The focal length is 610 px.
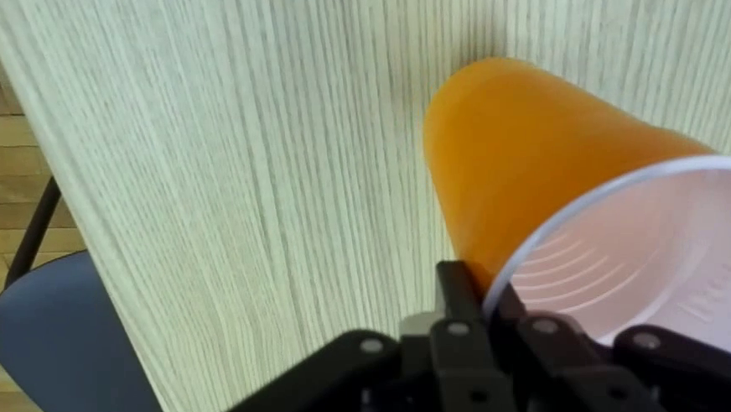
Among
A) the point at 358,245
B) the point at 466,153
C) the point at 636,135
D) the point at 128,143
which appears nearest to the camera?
the point at 636,135

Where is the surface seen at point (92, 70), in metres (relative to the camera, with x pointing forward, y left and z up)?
(0.271, 0.119, 0.059)

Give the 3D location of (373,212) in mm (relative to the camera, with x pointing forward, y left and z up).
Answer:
(312, -4, -4)

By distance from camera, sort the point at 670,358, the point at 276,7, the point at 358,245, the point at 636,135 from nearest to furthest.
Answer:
the point at 670,358
the point at 636,135
the point at 276,7
the point at 358,245

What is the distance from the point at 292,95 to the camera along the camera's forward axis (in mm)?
278

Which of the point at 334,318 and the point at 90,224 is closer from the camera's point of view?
the point at 90,224

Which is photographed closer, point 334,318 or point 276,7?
point 276,7

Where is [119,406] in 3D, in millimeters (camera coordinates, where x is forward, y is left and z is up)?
(769, 315, -257)

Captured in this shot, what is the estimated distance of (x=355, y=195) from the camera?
306 mm

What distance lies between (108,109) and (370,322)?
178mm

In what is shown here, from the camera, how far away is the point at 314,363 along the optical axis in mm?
114

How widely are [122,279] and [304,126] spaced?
0.137m

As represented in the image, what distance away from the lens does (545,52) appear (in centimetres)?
27.0

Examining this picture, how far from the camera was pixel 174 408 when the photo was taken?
15.27 inches

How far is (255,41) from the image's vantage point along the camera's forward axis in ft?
0.871

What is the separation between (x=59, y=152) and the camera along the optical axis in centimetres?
29.0

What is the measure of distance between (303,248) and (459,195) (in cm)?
15.7

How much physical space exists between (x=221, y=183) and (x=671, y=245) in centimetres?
20.0

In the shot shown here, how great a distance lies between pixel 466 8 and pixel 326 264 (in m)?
0.146

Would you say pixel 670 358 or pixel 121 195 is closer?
pixel 670 358

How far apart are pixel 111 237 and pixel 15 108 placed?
0.906 m

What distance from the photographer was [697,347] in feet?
0.391

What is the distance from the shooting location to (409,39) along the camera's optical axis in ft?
0.873
